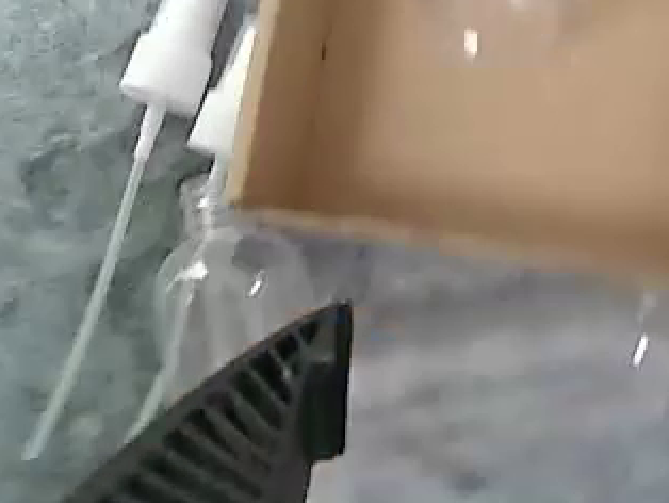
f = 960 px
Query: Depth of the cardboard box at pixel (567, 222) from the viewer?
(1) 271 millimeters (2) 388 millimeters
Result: (1) 271 millimeters
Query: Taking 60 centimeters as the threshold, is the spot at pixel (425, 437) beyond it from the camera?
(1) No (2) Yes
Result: (1) No
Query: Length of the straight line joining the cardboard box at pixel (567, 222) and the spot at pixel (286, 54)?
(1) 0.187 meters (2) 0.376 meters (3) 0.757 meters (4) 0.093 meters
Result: (4) 0.093 meters
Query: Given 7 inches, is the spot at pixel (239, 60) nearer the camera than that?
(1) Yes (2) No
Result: (2) No
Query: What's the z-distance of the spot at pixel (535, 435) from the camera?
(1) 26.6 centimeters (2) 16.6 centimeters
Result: (1) 26.6 centimeters
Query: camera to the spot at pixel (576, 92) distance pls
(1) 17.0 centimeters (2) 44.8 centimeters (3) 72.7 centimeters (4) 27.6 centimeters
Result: (4) 27.6 centimeters
